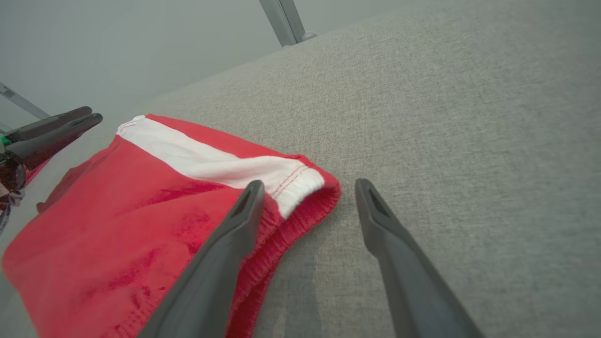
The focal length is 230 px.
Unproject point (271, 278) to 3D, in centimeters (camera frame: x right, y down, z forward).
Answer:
(-1.5, 5.4, 11.3)

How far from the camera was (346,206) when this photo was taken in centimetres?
11.8

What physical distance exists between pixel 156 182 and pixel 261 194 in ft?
0.361

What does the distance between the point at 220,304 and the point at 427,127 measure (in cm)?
12.6

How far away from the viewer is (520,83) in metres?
0.120

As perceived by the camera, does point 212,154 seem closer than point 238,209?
No

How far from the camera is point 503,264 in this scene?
0.273 feet

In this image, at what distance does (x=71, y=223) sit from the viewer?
7.47 inches

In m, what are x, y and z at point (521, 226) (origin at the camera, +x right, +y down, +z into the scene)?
(0.085, 0.023, 0.087)

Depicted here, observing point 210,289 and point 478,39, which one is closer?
point 210,289

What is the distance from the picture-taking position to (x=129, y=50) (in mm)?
597

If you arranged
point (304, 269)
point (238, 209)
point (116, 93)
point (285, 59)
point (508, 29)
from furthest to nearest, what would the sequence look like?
point (116, 93) > point (285, 59) > point (508, 29) > point (304, 269) > point (238, 209)

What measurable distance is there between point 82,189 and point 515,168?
0.332 meters

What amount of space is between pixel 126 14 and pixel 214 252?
711mm

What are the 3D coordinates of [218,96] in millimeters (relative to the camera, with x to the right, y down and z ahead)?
(-92, -79, 253)

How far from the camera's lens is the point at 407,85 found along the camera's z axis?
15.0cm

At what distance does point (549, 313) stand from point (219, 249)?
0.109m

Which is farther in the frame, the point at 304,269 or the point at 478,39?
the point at 478,39

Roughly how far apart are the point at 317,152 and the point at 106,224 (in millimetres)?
156

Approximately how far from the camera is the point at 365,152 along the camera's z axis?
0.433 ft

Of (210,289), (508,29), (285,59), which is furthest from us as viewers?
(285,59)

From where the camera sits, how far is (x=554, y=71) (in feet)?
0.384

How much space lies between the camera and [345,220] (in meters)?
0.115
